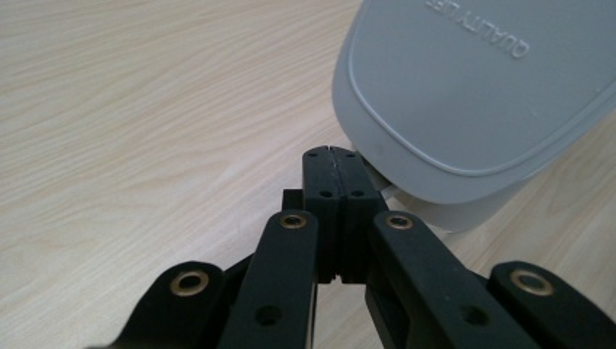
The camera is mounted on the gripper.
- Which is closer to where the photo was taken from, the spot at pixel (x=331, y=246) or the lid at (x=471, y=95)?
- the spot at pixel (x=331, y=246)
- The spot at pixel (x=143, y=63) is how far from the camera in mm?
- 287mm
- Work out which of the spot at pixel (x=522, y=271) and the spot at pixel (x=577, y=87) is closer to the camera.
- the spot at pixel (x=522, y=271)
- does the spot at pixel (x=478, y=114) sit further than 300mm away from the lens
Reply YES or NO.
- NO
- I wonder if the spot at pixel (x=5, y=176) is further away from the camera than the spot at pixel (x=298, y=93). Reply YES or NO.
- NO
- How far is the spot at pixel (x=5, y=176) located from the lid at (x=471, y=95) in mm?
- 277mm
